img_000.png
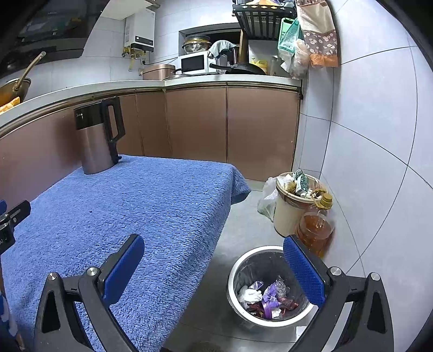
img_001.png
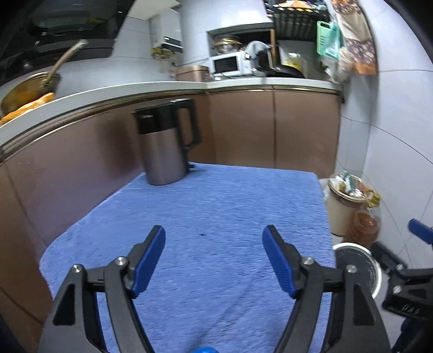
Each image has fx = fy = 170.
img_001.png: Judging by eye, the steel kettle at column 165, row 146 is 461mm from the camera.
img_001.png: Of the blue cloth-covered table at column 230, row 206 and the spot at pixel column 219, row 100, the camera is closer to the blue cloth-covered table at column 230, row 206.
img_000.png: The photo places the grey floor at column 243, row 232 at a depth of 871mm.
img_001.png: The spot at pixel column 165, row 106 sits 418mm from the camera.
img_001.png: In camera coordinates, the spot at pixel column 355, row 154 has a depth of 696mm.
